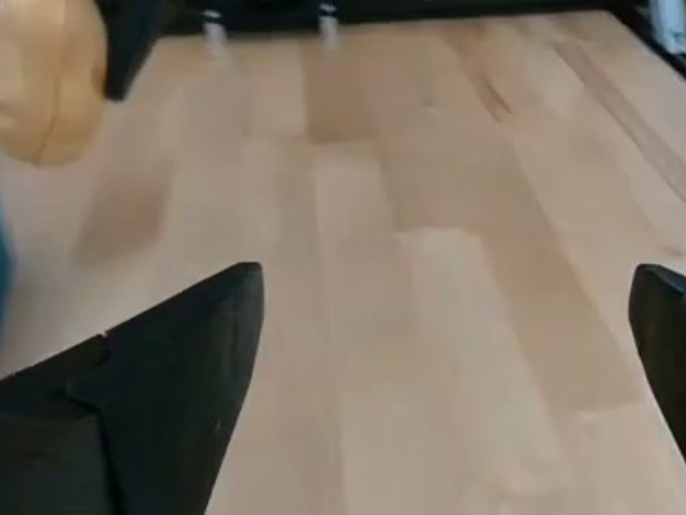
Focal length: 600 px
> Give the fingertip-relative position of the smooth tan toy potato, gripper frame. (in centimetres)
11.0 centimetres left, 3.7 centimetres up, 7.2 centimetres forward
